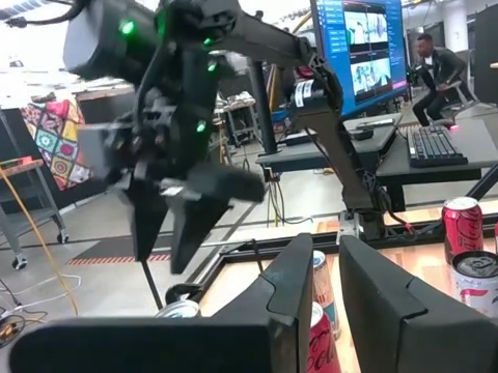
Along the approach direction, how far must the gripper still advance to reach the blue-tabbed can near x=324, y=291, in millimeters? 314
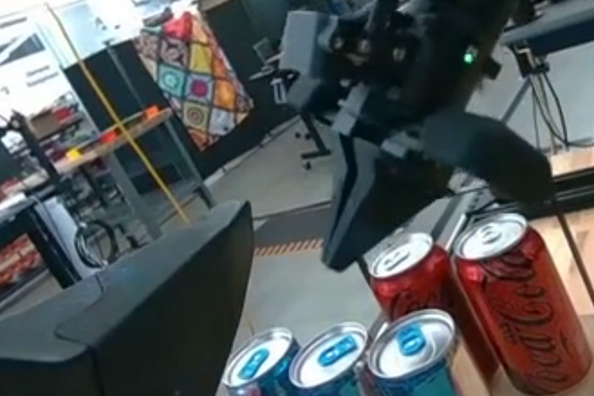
Along the approach direction, how far must the gripper still advance to reach the blue-tabbed can near x=255, y=380, in millimeters? 186
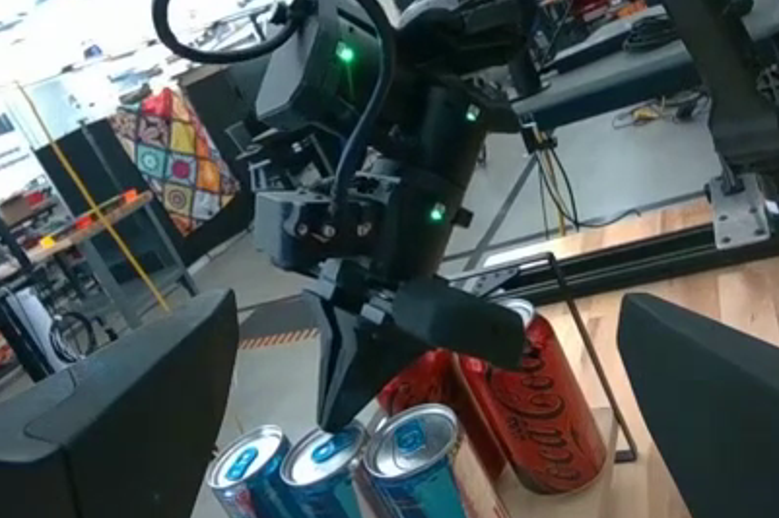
Along the approach direction, how far must the gripper still advance to reach the blue-tabbed can near x=247, y=485, in millimeters? 185
